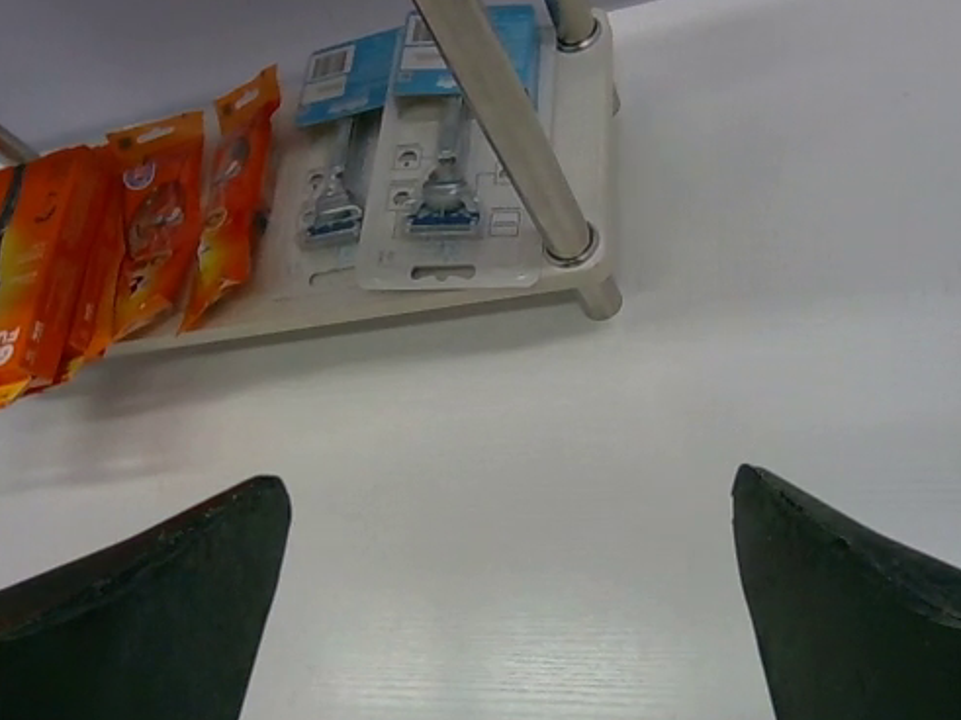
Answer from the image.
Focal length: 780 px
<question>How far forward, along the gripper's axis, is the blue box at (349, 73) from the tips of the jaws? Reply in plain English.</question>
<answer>The along-axis distance from the fingertips to the blue box at (349, 73) works out to 39.9 cm.</answer>
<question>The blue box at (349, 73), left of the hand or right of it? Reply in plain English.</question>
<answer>The lateral correction needed for the blue box at (349, 73) is to the left.</answer>
